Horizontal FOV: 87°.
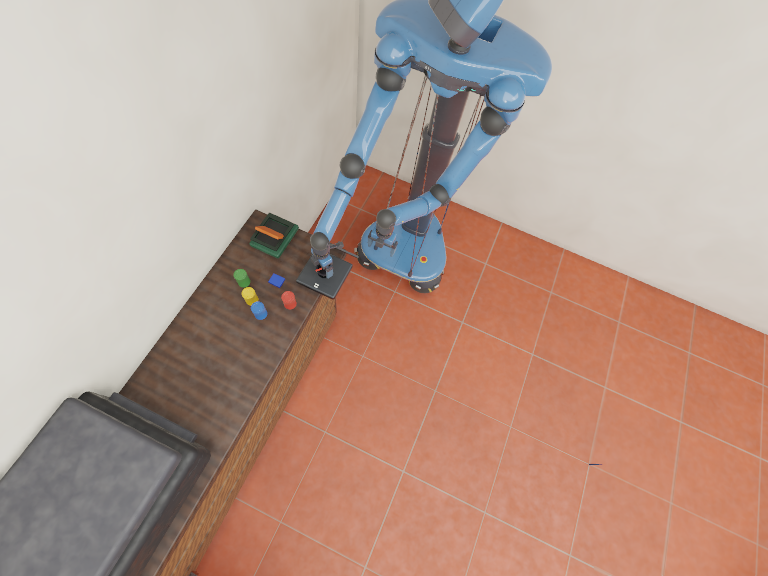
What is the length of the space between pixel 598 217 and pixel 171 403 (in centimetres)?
263.9

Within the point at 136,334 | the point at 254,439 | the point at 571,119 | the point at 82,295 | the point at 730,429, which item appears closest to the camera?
the point at 82,295

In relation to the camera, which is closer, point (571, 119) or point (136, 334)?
point (136, 334)

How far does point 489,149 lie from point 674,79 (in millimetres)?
1007

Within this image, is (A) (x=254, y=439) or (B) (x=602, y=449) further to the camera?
(B) (x=602, y=449)

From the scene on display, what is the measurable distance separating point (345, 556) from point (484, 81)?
2.303 metres

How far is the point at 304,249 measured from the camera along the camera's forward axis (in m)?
1.940

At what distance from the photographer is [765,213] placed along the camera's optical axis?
2125 mm

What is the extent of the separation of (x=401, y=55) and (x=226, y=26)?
0.584 m

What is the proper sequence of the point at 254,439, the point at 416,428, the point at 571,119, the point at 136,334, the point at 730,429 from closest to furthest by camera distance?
1. the point at 136,334
2. the point at 254,439
3. the point at 571,119
4. the point at 416,428
5. the point at 730,429

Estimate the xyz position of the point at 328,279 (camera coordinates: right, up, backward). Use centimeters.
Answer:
(-25.6, 3.9, -185.3)

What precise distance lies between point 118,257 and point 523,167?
7.367 feet

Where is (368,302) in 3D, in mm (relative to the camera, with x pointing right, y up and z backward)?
(-104, -97, -2697)

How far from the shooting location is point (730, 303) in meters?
2.759

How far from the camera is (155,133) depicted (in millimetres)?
1224

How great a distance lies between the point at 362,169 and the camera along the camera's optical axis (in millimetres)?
1554

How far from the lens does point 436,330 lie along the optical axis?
2.657 meters

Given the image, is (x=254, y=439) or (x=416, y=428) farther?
(x=416, y=428)

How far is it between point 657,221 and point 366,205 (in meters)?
1.902

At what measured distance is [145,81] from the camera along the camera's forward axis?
1.115 meters

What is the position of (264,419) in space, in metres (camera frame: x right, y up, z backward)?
(-0.587, -0.646, -1.973)

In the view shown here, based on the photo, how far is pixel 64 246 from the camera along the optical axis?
109.8 cm

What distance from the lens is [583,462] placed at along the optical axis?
239.5cm
